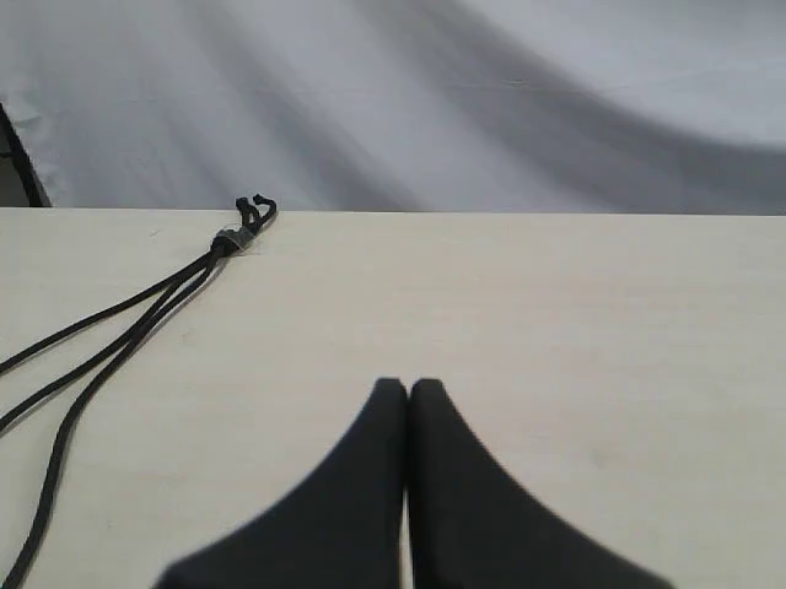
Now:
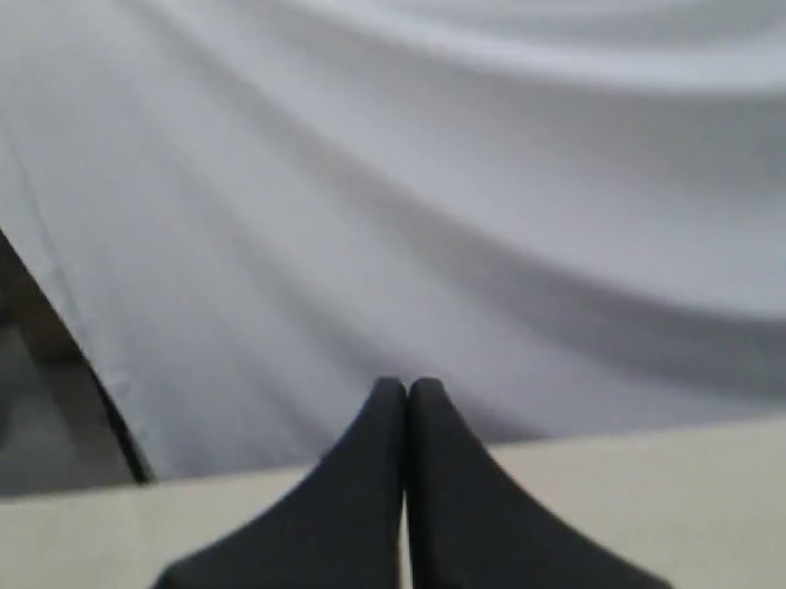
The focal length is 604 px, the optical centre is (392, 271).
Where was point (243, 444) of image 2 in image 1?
[158, 205]
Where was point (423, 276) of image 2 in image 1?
[370, 46]
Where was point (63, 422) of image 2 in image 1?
out of view
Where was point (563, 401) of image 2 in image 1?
[485, 202]
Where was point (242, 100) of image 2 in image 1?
out of view
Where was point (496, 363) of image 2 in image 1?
[429, 155]
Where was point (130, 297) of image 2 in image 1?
[40, 19]
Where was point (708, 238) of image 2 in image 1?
[665, 48]
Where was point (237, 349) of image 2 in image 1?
[159, 99]
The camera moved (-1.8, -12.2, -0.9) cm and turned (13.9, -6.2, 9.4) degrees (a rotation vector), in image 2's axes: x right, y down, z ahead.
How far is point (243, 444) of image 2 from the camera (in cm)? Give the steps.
Same point in image 1: (158, 205)
Lens distortion: small
Corrected for the turn = (158, 205) rotated by (-13.9, 6.2, -9.4) degrees = (233, 385)
Shift in y = 385 − 444 = -59 px
Pixels from centre = 385 − 271 = 114 px
Depth = (focal length × move down − pixels from centre × move ahead) ÷ shift = (604 × (-12.2) − 114 × (-0.9)) ÷ (-59) = (-7368.8 − (-102.6)) ÷ (-59) = -7266.2 ÷ (-59) = 123.2 cm
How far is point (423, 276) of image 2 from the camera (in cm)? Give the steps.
Same point in image 1: (370, 46)
Lens distortion: small
Corrected for the turn = (370, 46) rotated by (-13.9, 6.2, -9.4) degrees = (412, 202)
Shift in y = 202 − 276 = -74 px
Pixels from centre = 202 − 271 = -69 px
Depth = (focal length × move down − pixels from centre × move ahead) ÷ shift = (604 × (-12.2) − (-69) × (-0.9)) ÷ (-74) = (-7368.8 − 62.1) ÷ (-74) = -7430.9 ÷ (-74) = 100.4 cm
